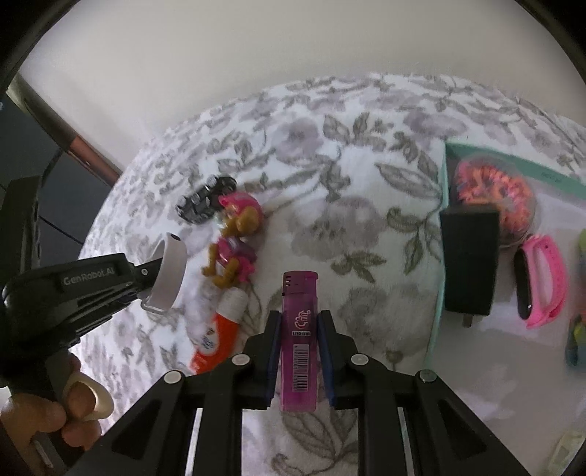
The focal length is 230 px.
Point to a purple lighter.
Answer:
(299,330)

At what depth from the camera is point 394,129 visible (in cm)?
18.6

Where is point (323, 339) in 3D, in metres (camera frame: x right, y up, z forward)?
(0.011, -0.036, 0.094)

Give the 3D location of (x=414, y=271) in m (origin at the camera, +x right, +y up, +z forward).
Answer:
(0.077, -0.009, 0.133)

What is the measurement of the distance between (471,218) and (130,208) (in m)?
0.52

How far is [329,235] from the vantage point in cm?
16.8

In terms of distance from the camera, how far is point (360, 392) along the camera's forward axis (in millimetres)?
63

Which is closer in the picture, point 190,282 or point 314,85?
point 190,282

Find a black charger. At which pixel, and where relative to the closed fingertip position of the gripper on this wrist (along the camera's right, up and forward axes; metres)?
[471,262], offset (0.076, 0.035, -0.051)

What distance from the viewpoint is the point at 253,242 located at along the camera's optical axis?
0.19 meters

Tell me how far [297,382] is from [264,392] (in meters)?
0.04

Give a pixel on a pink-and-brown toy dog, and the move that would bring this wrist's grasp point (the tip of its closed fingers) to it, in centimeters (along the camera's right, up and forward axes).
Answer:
[234, 242], offset (-4.8, 4.8, 3.8)

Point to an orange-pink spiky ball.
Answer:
(494,190)

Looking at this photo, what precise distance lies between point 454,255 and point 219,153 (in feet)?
1.03

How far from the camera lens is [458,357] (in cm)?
9.8

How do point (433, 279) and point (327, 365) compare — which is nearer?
point (327, 365)

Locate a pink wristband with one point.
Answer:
(542, 280)

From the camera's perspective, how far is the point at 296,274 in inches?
4.84

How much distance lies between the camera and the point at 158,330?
0.20 meters

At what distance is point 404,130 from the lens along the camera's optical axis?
0.18m

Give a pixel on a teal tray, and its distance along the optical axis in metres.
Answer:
(476, 354), 0.094 metres

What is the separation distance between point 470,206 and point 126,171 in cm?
85.5
